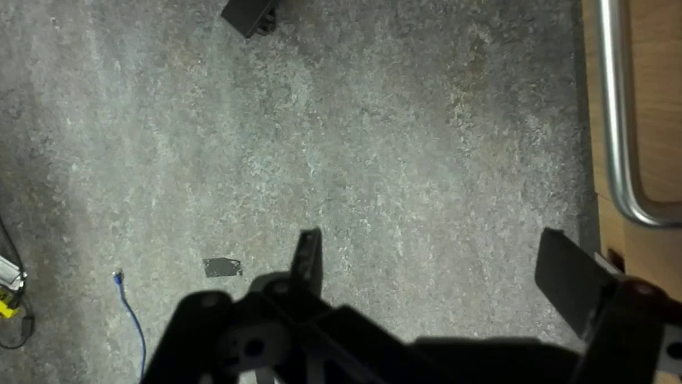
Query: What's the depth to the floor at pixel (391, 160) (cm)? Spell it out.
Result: eighty-eight centimetres
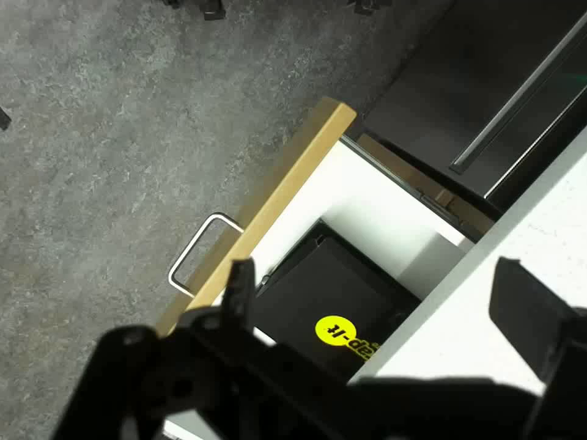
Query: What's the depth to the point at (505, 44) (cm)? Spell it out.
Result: sixty-eight centimetres
